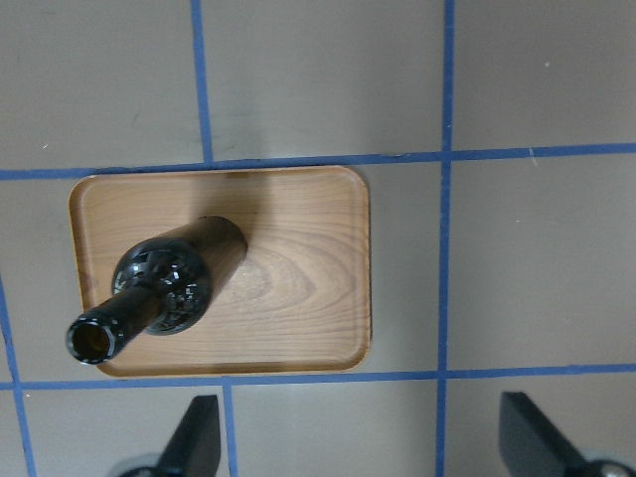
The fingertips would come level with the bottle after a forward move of 16.4cm.
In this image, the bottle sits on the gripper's left.
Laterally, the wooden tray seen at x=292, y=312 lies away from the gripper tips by 4.3cm to the left.
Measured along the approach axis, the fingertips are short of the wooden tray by 33.6cm.
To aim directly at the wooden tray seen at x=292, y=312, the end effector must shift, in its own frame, down.
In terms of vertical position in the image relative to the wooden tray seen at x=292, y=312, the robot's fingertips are further down.
